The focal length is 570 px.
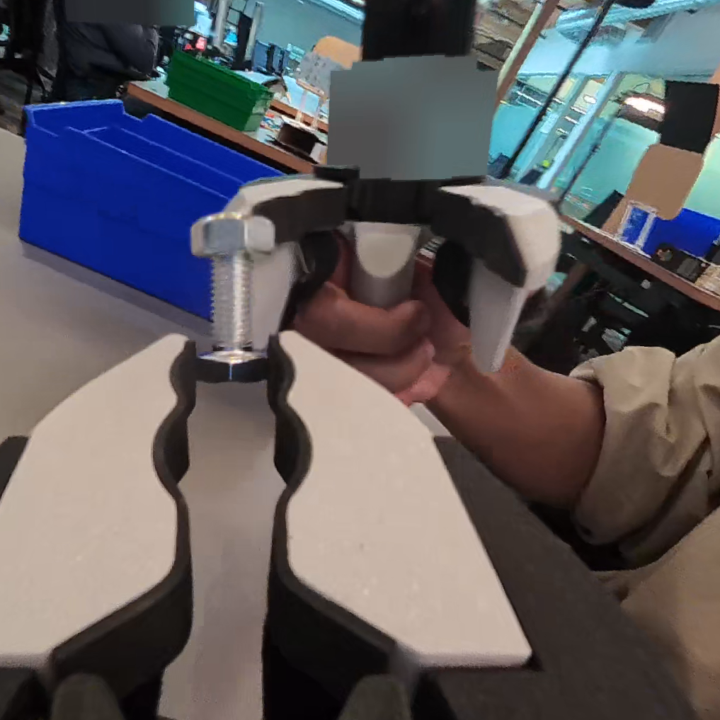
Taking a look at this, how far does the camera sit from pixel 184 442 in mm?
98

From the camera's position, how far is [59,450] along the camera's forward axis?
0.082 metres

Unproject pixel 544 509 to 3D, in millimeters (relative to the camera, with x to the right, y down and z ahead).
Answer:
(131, 115, 466)

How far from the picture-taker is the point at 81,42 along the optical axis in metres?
1.855

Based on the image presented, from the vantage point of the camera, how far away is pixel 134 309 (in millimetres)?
418

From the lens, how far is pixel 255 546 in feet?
0.905

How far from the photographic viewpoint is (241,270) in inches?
4.83

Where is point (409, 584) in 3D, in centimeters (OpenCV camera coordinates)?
(0.5, 2.8, 7.2)

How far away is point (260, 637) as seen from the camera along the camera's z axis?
0.760 ft

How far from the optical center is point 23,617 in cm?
5.8

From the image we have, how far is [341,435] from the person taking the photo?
96mm

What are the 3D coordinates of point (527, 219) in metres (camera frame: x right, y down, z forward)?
(0.041, -0.036, 0.165)
